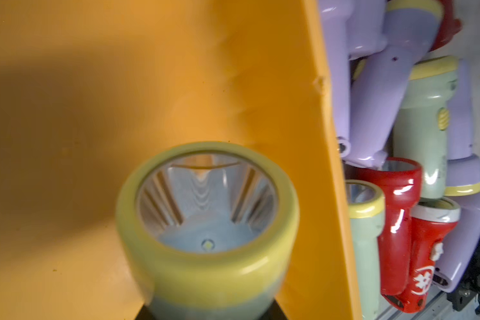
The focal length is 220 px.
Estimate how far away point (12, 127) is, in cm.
11.6
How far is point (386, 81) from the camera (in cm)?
16.4
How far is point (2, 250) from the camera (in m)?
0.121
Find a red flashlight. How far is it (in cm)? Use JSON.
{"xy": [436, 214], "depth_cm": 19.4}
